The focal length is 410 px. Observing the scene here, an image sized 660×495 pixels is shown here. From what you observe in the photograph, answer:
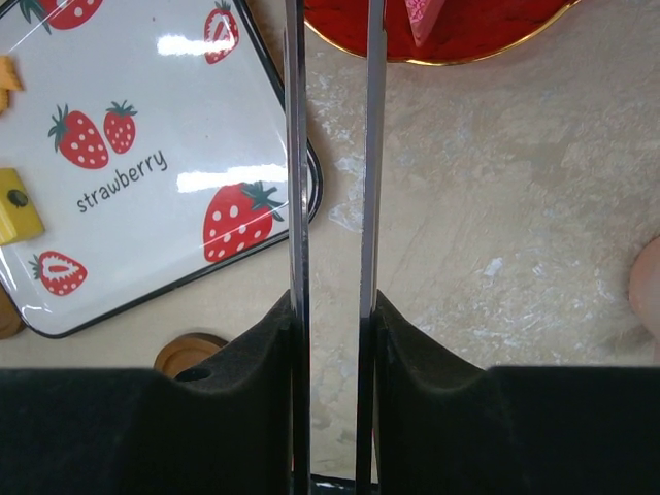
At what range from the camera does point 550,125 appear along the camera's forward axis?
26.1 cm

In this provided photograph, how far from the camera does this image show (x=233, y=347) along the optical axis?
91 mm

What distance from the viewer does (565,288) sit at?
0.931ft

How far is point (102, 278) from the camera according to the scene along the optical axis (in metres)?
0.38

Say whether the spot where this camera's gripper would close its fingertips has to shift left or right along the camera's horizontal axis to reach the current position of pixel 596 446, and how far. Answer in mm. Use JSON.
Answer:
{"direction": "right", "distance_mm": 21}

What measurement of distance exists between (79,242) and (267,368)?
0.38m

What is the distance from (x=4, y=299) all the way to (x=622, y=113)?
0.57 metres

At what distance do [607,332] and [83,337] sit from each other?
476 mm

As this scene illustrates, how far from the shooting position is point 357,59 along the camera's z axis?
0.28 m

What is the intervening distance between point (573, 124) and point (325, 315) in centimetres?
22.5

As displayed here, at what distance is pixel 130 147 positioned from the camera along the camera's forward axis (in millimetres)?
342

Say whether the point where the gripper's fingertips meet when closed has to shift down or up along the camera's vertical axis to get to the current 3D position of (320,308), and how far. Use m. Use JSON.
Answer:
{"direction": "down", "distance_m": 0.031}

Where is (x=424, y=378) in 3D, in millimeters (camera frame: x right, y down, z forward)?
(15, 21, 68)

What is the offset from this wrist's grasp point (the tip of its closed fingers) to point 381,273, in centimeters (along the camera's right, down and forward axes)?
(3.6, 0.0, 16.7)

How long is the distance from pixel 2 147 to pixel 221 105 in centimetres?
23.4

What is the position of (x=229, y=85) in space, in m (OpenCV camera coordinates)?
(-0.082, -0.128, 0.306)

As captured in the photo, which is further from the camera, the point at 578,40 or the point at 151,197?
the point at 151,197

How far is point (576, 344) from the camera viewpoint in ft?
0.96

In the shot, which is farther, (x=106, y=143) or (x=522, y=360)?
(x=106, y=143)

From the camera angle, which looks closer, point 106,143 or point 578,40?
point 578,40

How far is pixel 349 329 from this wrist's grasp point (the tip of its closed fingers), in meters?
0.19

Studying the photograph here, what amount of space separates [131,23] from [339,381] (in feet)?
1.10

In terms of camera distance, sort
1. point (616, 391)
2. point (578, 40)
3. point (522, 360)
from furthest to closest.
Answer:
point (522, 360), point (578, 40), point (616, 391)

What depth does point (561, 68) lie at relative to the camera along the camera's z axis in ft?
0.83

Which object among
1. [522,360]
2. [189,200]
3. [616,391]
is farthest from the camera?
[189,200]

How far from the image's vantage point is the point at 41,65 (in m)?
0.34

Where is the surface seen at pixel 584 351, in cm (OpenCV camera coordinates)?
(18.0, 7.1, 29.1)
